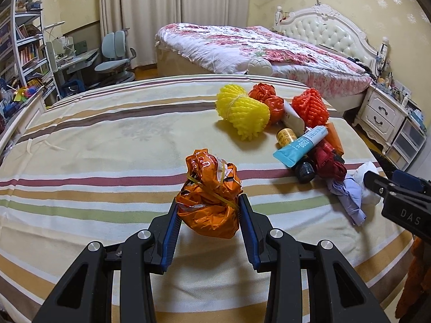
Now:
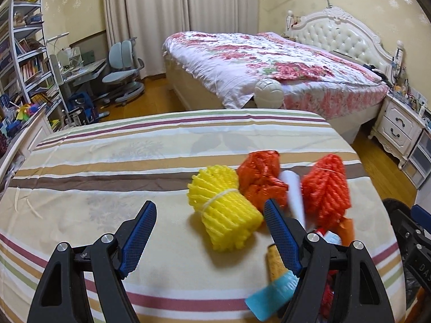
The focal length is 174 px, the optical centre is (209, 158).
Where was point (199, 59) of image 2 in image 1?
[195, 45]
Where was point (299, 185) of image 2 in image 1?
[290, 105]
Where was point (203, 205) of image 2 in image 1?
[229, 103]
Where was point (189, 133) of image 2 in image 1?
[203, 84]
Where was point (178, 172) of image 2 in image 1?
[201, 102]
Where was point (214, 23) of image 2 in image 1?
[205, 17]
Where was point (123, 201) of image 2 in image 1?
[156, 120]
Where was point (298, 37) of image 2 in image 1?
[286, 31]
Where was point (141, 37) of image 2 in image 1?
[134, 28]
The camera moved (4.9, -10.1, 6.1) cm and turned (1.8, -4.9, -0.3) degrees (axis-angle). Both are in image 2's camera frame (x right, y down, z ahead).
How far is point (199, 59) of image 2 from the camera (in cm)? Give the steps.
In image 1: (195, 45)
Lens distortion: too large to triangulate
Estimated depth ≈ 78.4 cm
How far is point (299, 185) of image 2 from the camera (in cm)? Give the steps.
In image 1: (290, 105)
Lens distortion: too large to triangulate
Estimated depth ≈ 16.5 cm
